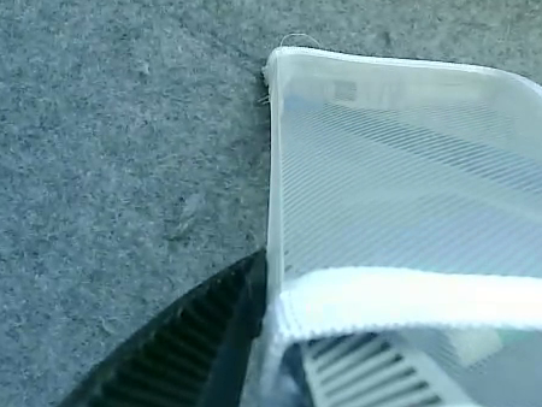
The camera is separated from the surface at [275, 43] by 28.3 cm.
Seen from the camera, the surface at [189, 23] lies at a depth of 28.4 cm.
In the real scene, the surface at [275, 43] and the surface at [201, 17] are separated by 4.1 cm, point to point.
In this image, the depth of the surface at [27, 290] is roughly 27.7 cm.
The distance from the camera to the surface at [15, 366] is 27.4 cm.
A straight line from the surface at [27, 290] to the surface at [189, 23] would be 15.9 cm long.
